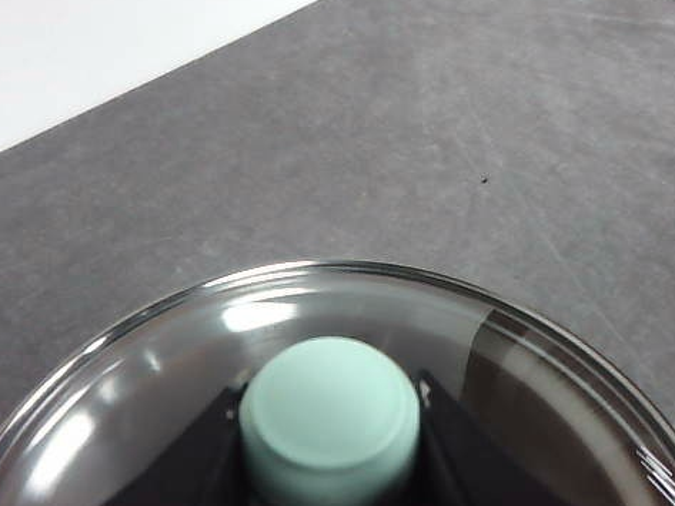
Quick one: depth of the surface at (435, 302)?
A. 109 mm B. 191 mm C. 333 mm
B
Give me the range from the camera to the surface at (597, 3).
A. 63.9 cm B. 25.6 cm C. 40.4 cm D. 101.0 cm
A
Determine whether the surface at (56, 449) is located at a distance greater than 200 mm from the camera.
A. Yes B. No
B
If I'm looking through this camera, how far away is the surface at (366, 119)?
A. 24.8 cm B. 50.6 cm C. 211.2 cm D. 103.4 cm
B
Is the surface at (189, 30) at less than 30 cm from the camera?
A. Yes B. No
B
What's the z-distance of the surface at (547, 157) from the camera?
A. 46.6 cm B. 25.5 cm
A
